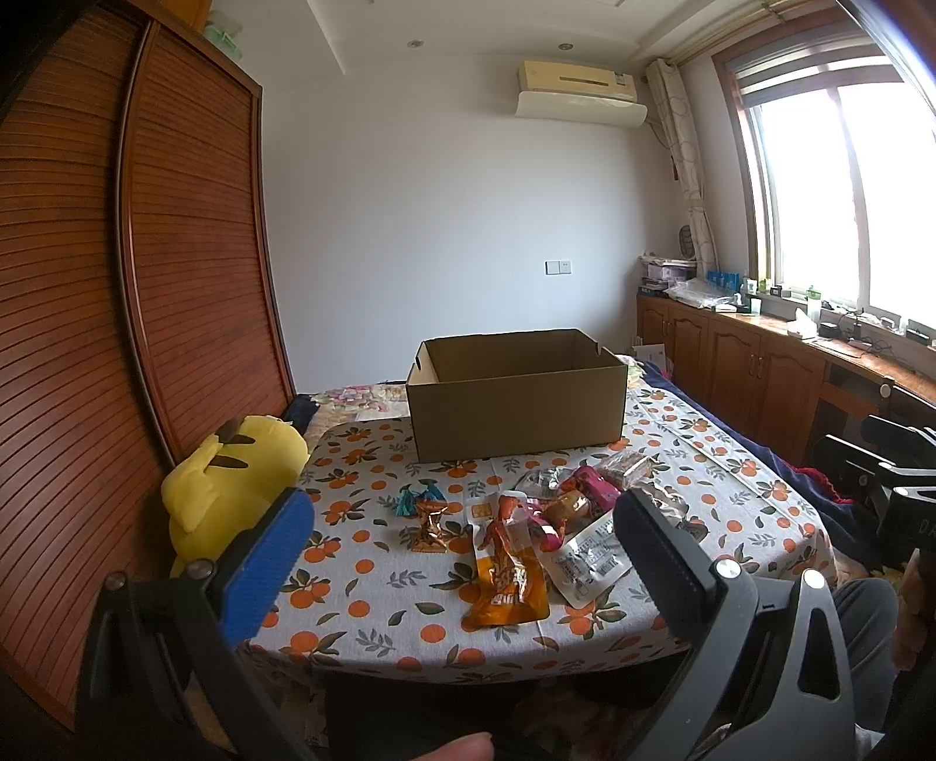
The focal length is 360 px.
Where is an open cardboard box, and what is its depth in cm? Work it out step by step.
Position in the image: (515, 410)
Opposite edges: (408, 403), (626, 381)
Apparent size = √((626 - 408)² + (403 - 381)²) = 219 px
Physical size ≈ 29.9 cm
Distance from the camera = focal length × physical size / apparent size = 360 × 29.9 / 219 = 49.2 cm
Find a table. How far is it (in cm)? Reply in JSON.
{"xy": [375, 562], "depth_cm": 32.9}
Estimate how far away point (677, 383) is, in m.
1.928
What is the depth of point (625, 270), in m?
2.193
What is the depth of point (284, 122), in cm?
165.1
